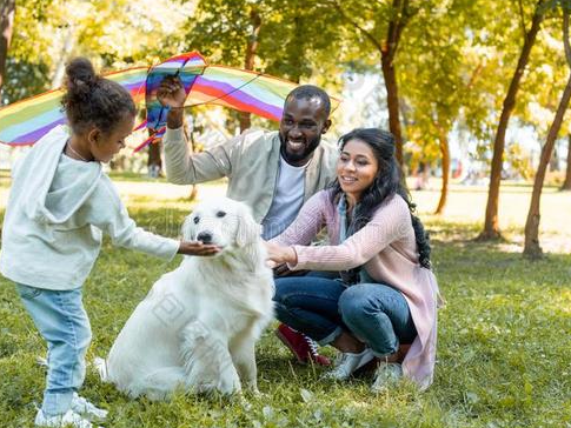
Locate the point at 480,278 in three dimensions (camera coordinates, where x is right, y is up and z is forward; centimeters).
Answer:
(255, -84, 1009)

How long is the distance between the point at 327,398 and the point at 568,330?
2.97 meters

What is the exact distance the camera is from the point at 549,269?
10946 millimetres

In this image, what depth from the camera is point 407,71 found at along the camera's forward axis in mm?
16310

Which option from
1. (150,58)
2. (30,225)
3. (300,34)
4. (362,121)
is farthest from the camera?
(362,121)

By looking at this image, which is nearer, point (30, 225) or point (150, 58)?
point (30, 225)

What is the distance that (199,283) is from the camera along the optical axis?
4.22 metres

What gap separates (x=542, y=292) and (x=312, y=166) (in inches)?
175

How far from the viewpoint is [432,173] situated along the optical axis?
71.2 m

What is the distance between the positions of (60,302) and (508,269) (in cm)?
831

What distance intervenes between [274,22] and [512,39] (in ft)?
15.4

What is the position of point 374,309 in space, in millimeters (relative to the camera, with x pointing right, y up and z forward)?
(528, -566, 4562)

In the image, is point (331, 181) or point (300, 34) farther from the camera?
point (300, 34)

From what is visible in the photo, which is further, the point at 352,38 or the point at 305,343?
the point at 352,38

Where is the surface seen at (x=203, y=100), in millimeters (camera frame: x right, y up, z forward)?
(-629, 867, 5877)

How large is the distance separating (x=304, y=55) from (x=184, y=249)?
390 inches

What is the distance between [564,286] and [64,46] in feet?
75.9

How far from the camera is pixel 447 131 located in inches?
682

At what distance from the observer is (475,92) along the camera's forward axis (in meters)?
16.6

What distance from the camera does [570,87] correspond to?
37.0ft

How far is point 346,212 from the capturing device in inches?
195

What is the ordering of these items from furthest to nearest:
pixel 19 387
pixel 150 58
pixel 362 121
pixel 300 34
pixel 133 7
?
1. pixel 362 121
2. pixel 133 7
3. pixel 150 58
4. pixel 300 34
5. pixel 19 387

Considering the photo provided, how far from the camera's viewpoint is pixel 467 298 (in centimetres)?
814
